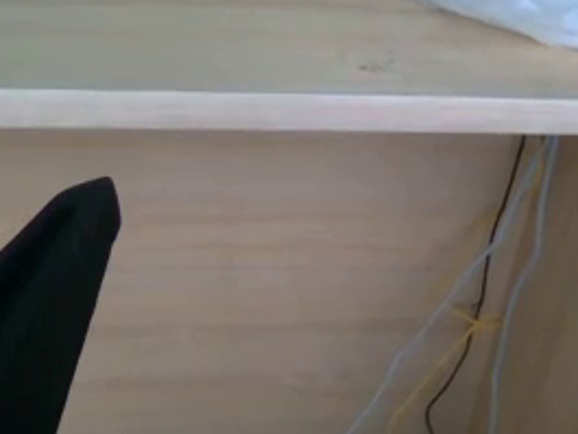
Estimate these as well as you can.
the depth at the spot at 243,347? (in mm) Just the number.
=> 1091
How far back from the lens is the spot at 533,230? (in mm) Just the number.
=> 912
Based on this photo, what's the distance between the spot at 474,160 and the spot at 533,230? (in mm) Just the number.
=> 125
